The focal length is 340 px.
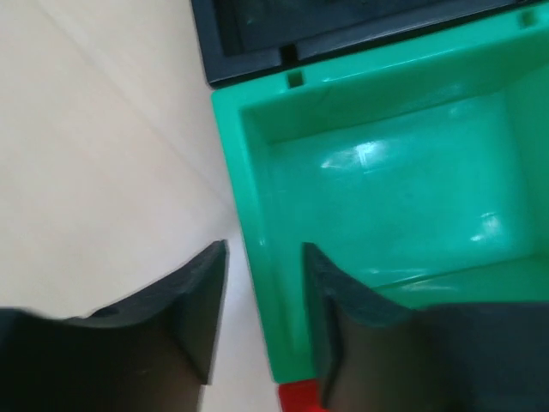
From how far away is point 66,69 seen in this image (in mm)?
222

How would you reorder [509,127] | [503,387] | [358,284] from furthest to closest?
1. [509,127]
2. [358,284]
3. [503,387]

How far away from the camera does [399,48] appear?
13.0 cm

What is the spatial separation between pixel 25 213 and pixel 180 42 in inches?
6.10

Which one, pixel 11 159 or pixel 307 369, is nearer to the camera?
pixel 307 369

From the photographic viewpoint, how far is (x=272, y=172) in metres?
0.206

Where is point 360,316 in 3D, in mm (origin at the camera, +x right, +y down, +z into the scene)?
(17, 22, 69)

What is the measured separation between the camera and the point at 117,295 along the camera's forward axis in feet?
0.720

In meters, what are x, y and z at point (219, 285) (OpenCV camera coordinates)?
(-0.022, 0.028, 0.128)

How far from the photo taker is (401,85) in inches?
6.01

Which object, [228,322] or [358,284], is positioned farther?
[228,322]

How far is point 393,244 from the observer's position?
7.96 inches

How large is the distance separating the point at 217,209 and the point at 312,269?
0.118m

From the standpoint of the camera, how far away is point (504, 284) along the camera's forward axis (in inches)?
7.19

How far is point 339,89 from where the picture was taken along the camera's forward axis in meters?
0.142

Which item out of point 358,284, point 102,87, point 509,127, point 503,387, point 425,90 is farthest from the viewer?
point 102,87

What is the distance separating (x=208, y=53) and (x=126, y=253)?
0.142 metres

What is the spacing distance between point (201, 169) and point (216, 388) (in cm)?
14.1

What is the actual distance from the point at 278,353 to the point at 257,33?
0.182 m

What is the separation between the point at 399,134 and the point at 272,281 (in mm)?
123

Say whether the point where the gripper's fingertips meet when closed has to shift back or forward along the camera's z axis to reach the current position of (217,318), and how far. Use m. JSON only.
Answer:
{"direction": "back", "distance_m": 0.026}

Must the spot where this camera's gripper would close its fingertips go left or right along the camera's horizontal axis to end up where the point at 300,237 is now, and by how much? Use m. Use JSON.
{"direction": "right", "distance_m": 0.020}

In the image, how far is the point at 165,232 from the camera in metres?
0.216

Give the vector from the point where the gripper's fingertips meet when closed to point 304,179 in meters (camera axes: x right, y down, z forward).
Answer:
(0.022, -0.035, 0.057)

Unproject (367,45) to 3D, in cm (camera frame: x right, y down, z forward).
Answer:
(3.6, -6.5, 13.1)

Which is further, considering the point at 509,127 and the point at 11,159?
the point at 11,159

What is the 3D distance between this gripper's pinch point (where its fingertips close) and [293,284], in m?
0.058
